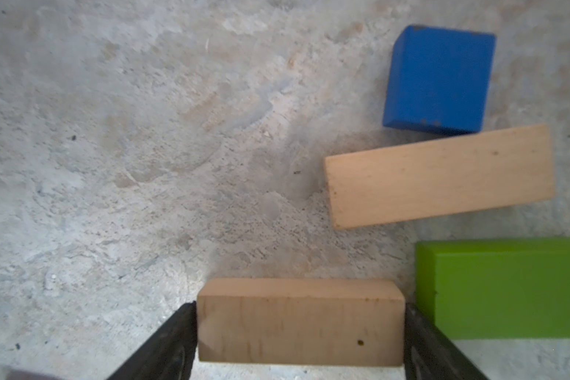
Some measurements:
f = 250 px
Edge to edge, the plain tan wooden bar seen at (x=490, y=169) spans 2.5 cm.
In this image, the depth of the green bar seen at (x=495, y=289) is roughly 8.8 cm.
In camera coordinates, the plain tan wooden bar seen at (x=490, y=169) has a depth of 8.7 cm.
